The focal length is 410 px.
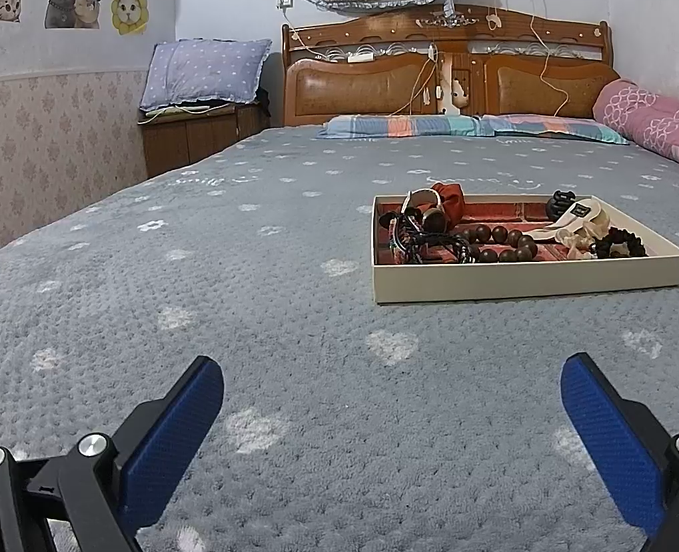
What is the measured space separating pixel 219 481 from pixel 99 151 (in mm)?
1929

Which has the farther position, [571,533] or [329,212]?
[329,212]

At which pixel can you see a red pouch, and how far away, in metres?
(446,204), 0.491 metres

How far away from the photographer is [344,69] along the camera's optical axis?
1898 mm

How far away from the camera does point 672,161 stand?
104.0cm

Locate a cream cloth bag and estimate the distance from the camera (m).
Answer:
(580, 220), 0.435 m

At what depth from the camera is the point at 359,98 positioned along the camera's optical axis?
6.175ft

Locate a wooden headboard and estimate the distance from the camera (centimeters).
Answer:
[444, 73], 180.2 centimeters

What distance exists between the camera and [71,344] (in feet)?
0.972

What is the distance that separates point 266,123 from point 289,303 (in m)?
1.916

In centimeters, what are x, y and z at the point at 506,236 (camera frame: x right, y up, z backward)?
(19.1, 4.4, -44.7)

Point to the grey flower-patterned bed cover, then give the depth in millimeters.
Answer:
(256,327), 332 millimeters

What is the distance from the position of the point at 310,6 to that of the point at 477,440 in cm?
230.6

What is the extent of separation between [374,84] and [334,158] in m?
0.974

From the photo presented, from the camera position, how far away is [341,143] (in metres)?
1.454

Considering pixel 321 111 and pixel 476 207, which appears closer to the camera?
pixel 476 207

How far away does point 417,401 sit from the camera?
0.795ft

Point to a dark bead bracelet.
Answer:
(626,239)

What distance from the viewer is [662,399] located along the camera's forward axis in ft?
0.651

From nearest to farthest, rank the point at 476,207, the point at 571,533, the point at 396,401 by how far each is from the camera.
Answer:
the point at 571,533 < the point at 396,401 < the point at 476,207

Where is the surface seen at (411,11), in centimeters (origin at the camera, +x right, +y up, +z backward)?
(33.9, 136.2, -178.8)

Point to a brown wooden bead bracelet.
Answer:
[496,242]

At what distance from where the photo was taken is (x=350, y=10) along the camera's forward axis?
1.861 m
